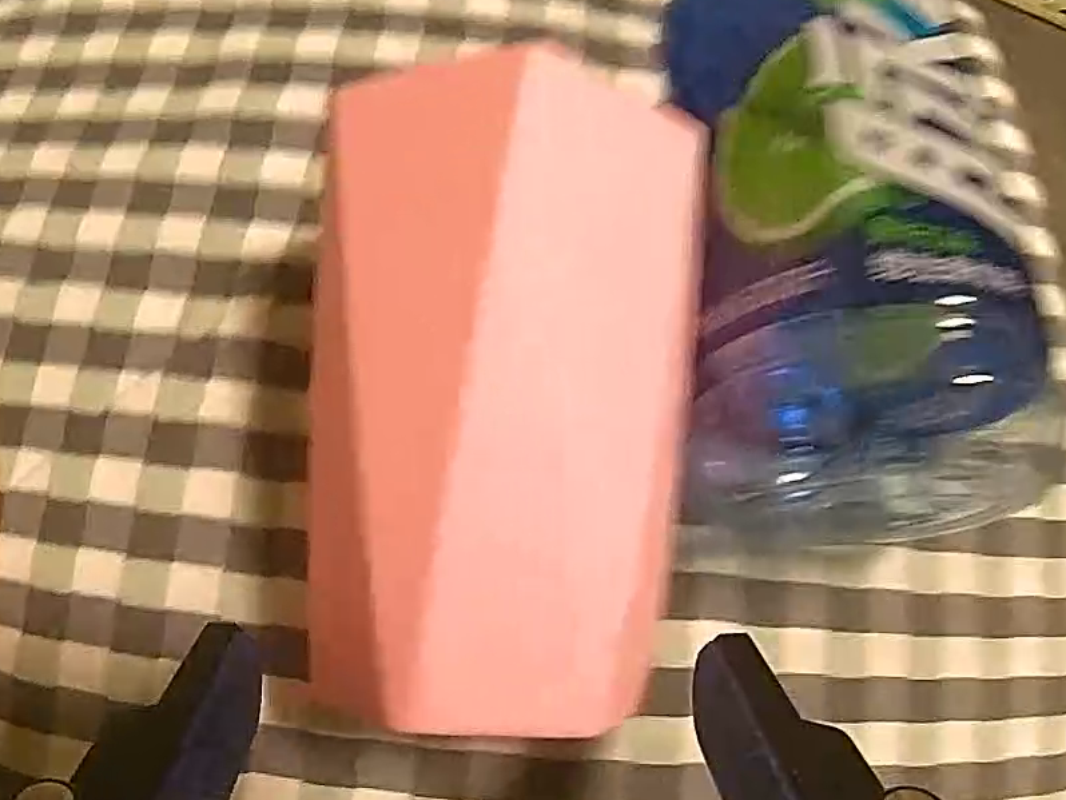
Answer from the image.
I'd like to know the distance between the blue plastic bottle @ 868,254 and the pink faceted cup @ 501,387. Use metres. Around 0.056m.
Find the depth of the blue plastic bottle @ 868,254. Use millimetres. It's 107mm away.
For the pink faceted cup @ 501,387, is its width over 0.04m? yes
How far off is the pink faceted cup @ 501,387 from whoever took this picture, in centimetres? About 10.7cm from the camera.
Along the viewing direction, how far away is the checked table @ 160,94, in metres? Close to 0.180m.
